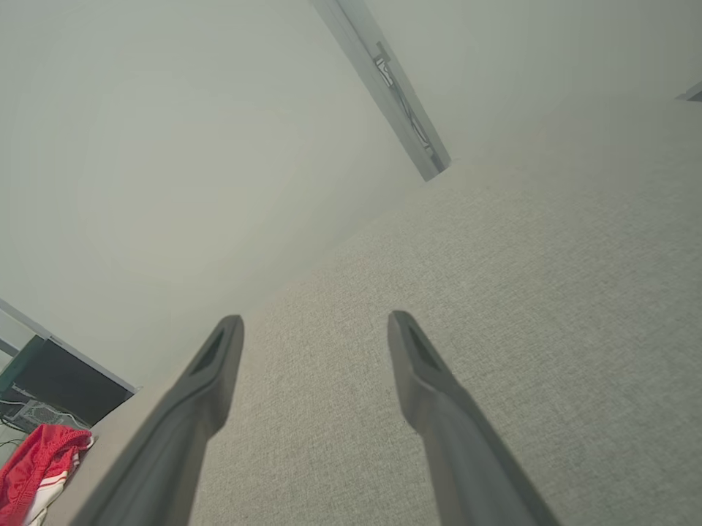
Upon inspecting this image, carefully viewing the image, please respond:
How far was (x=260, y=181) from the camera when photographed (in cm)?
74.0

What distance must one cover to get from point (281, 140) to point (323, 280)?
1.272ft

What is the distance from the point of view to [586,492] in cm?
16.3

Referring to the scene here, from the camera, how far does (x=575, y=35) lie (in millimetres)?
708

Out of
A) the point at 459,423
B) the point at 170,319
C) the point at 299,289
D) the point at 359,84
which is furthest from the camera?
the point at 170,319

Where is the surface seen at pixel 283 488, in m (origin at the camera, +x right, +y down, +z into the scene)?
(-0.048, 0.160, 0.240)

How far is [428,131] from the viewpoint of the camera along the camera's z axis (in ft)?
2.453

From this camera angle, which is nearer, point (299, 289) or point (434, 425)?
point (434, 425)

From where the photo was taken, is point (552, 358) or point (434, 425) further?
point (552, 358)

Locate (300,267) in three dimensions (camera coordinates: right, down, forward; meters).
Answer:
(-0.119, 0.011, 0.838)

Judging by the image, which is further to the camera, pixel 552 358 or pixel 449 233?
pixel 449 233

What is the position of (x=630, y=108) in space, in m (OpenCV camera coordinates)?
(0.249, -0.138, 0.353)

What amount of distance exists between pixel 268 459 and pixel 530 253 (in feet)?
0.826

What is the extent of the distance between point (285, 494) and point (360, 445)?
0.214 feet

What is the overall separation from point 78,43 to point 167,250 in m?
0.403

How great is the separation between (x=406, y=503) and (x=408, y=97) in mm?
688

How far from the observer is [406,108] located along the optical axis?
723mm

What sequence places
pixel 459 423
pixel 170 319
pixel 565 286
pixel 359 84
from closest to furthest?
pixel 459 423, pixel 565 286, pixel 359 84, pixel 170 319

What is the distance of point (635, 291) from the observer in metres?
0.217

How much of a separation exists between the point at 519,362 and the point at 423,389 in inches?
6.48

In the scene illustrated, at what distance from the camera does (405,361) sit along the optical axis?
92 millimetres

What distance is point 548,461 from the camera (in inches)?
7.02

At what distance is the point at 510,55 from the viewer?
0.708m
